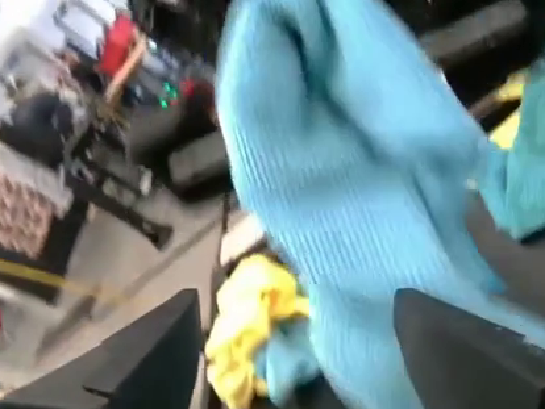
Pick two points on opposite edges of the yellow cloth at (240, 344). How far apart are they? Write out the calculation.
True size ~ 20.2 cm
Opposite edges: (216, 392), (281, 268)
Apparent size = sqrt((281 - 216)**2 + (392 - 268)**2) = 140 px
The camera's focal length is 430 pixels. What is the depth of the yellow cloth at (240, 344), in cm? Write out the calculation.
Distance = focal length * true size / apparent size = 430 * 20.2 / 140 = 62.0 cm
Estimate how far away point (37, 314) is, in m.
4.741
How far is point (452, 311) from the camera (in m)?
0.089
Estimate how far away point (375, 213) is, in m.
0.119
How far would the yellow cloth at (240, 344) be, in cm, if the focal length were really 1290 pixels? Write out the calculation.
Distance = focal length * true size / apparent size = 1290 * 20.2 / 140 = 186.1 cm
